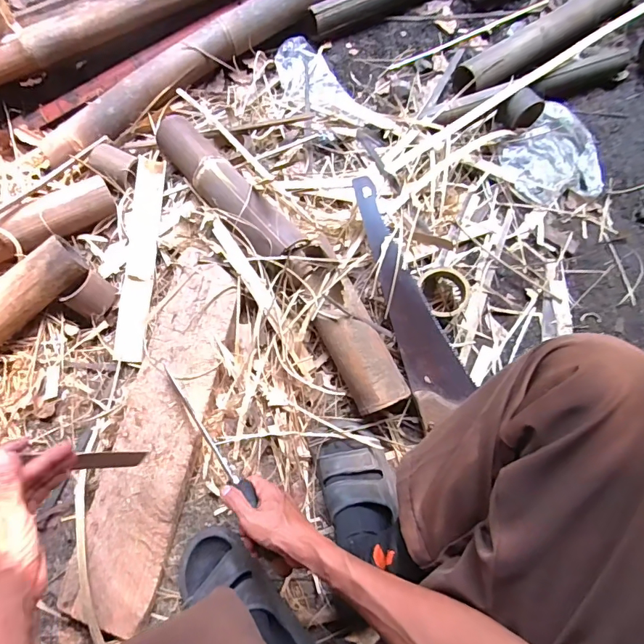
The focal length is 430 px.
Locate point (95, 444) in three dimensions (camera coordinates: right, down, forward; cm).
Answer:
(-35.0, 18.9, 64.9)

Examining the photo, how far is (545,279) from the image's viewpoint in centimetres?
78.3

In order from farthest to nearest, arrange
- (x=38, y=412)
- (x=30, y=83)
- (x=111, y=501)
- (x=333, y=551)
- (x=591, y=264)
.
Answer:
(x=30, y=83)
(x=591, y=264)
(x=38, y=412)
(x=111, y=501)
(x=333, y=551)

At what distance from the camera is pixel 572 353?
1.171ft

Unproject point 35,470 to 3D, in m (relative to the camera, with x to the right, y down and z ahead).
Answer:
(-0.258, 0.134, 0.377)

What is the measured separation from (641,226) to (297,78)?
72.2 centimetres

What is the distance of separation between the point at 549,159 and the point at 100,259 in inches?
33.85

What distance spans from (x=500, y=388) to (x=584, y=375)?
8.6 centimetres

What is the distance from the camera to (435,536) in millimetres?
461

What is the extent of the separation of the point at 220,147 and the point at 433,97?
44.1cm

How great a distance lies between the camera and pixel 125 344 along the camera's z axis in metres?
0.71

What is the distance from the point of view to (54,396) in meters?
0.69

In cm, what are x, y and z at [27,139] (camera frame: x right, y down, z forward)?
(-59.2, -36.6, 83.7)

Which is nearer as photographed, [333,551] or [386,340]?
[333,551]

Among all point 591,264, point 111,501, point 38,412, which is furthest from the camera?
point 591,264

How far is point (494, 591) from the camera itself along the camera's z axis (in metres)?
0.37

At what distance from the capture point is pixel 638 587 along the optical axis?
337mm

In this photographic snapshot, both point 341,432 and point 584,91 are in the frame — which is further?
point 584,91

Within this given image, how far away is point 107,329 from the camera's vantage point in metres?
0.71

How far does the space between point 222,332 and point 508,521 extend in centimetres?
47.1

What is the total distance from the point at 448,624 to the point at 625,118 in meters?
0.97

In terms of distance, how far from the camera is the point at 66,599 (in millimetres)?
562

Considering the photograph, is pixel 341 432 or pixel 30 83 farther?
pixel 30 83
